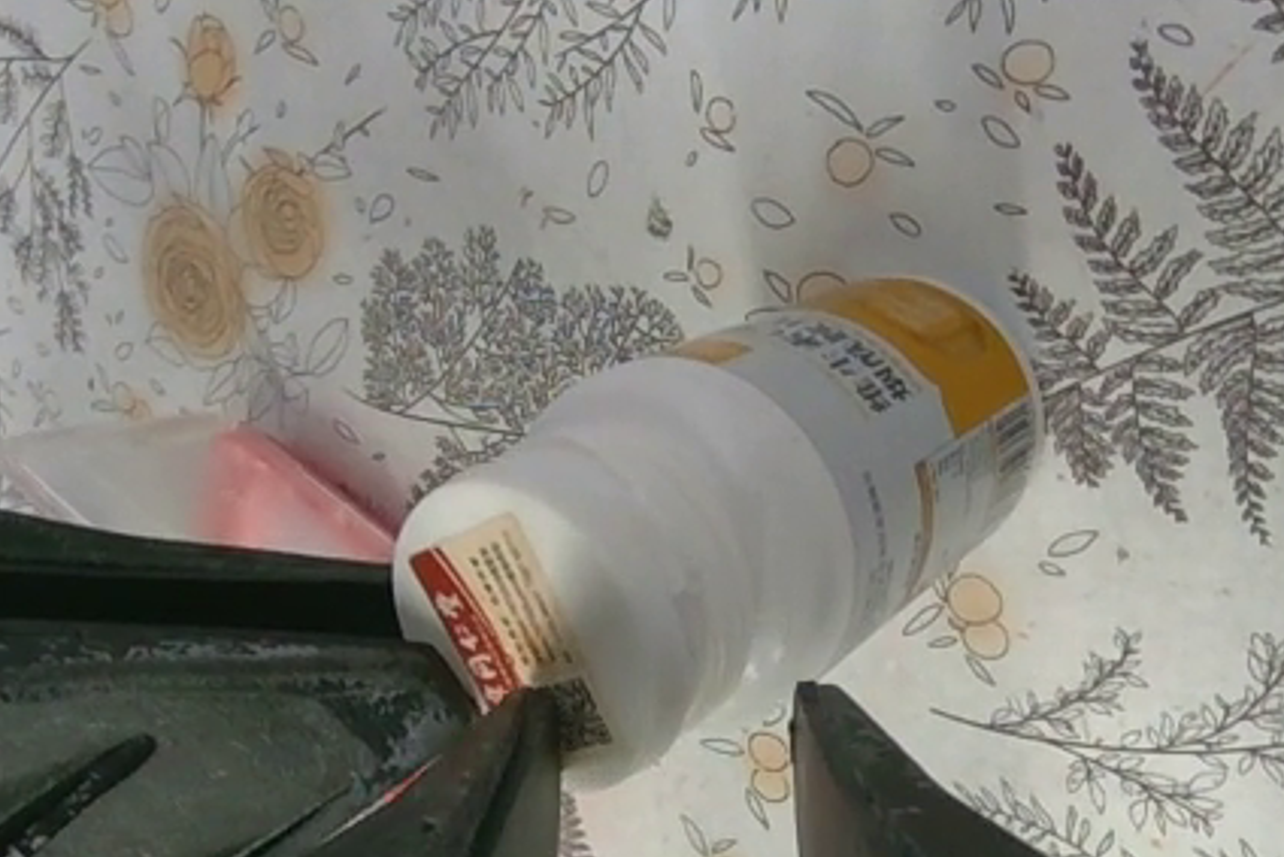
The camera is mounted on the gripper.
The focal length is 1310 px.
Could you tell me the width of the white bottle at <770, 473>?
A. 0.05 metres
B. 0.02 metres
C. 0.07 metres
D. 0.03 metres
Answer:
A. 0.05 metres
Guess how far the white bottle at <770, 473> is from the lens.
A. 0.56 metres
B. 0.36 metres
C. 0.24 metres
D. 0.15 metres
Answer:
D. 0.15 metres
